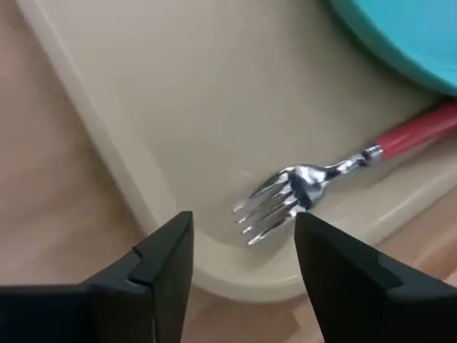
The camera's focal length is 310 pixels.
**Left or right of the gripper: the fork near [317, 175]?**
Right.

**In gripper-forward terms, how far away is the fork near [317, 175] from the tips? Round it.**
7 centimeters.

